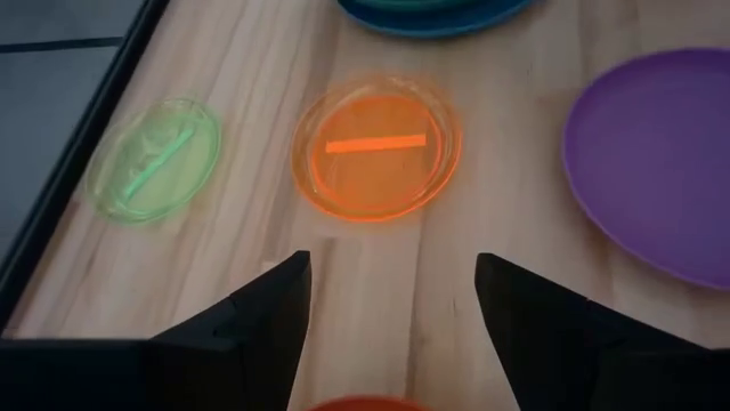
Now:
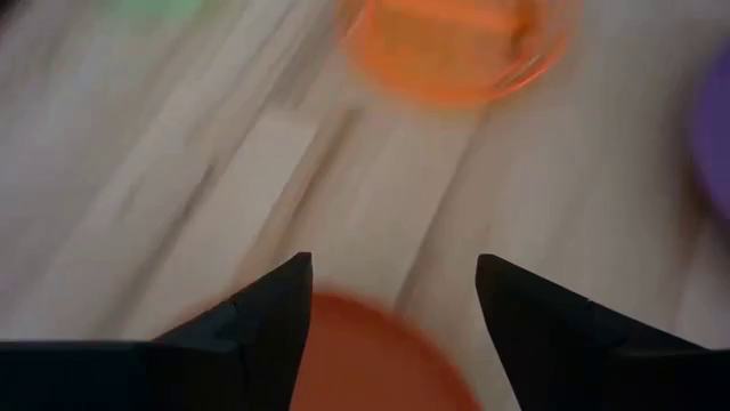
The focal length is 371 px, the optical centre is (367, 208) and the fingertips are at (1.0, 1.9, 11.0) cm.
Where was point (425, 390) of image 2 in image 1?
out of view
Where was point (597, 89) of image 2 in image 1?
[499, 168]
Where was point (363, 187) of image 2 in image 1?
[353, 302]
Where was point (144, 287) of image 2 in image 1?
out of view
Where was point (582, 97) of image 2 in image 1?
[490, 178]
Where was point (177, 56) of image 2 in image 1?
[184, 245]
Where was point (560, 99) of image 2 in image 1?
[476, 185]
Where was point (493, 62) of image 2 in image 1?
[418, 172]
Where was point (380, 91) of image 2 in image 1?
[343, 220]
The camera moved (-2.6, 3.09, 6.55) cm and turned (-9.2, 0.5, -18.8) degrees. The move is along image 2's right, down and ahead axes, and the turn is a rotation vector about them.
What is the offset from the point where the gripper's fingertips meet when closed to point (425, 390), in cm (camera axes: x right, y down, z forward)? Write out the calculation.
In image 1: out of view, so can't triangulate
Depth ≈ 18.9 cm
Right of the camera = (x − centre x) × depth / focal length = (425 − 367) × 18.9 / 371 = 3.0 cm
Down from the camera = (y − centre y) × depth / focal length = (390 − 208) × 18.9 / 371 = 9.3 cm
Offset = (right, down, depth) − fingertips = (3.0, 9.3, 18.9) − (1.0, 1.9, 11.0) = (2.0, 7.4, 7.9) cm
Between the fingers? no
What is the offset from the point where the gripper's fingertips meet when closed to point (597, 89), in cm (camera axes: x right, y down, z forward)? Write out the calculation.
In image 1: (499, 168)
Lens distortion: small
Without the rotation = (499, 168) rotated by (9.2, -0.5, 18.8) degrees = (514, 153)
Shift in x = 514 − 597 = -83 px
Pixels from centre = 514 − 367 = 147 px
Depth = (focal length × move right − pixels from centre × move ahead) / shift = (371 × (-2.6) − 147 × 6.55) / (-83) = (-964.6 − 962.85) / (-83) = -1927.45 / (-83) = 23.2 cm
Right of the camera ≈ 14.5 cm
Down from the camera ≈ -7.6 cm
Offset = (right, down, depth) − fingertips = (14.5, -7.6, 23.2) − (1.0, 1.9, 11.0) = (13.5, -9.5, 12.2) cm
Between the fingers? no
